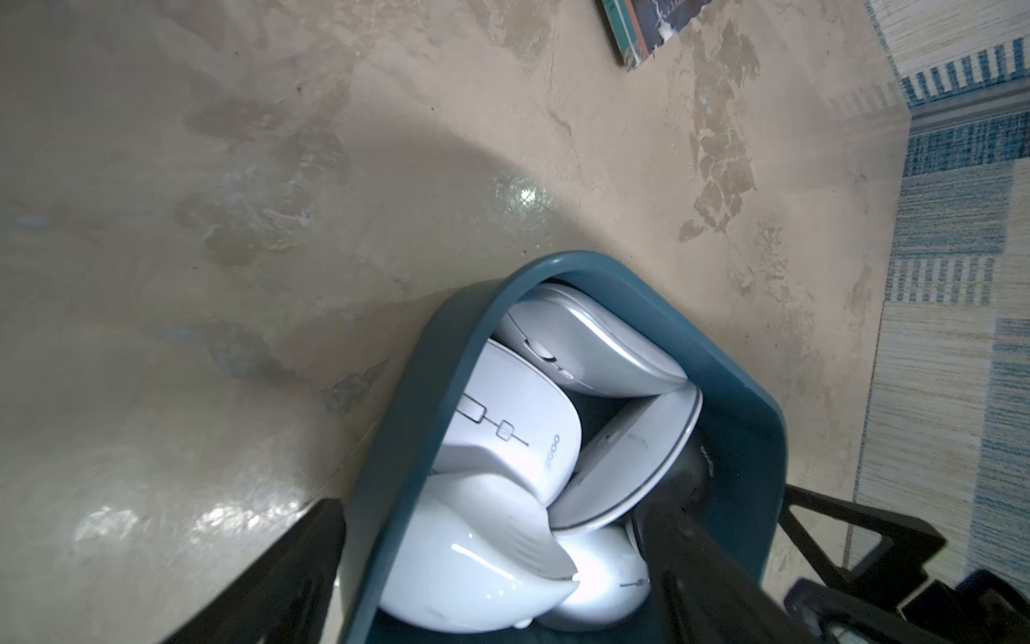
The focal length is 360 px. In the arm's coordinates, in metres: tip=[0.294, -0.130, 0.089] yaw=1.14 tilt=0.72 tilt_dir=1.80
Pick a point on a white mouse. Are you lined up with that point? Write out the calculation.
White mouse: pixel (473, 557)
Spot straight below the gripper: (404, 431)
Gap right in the image ≈ 0.004 m
Gap up in the image ≈ -0.026 m
Image right, in the arm's axes = (cos(yaw), sin(yaw)) = (cos(1.14), sin(1.14)) = (0.418, 0.909)
Image up, in the arm's axes = (-sin(yaw), cos(yaw)) = (-0.909, 0.418)
Move = gap right * image right + gap up * image up = 0.004 * (0.418, 0.909) + (-0.026) * (-0.909, 0.418) = (0.025, -0.007) m
Goal = tip + move = (0.294, -0.130) + (0.025, -0.007) = (0.319, -0.137) m
Distance to move = sqrt(0.025^2 + (-0.007)^2) = 0.026 m
Lined up (within 0.02 m)? 0.026 >= 0.02, so no
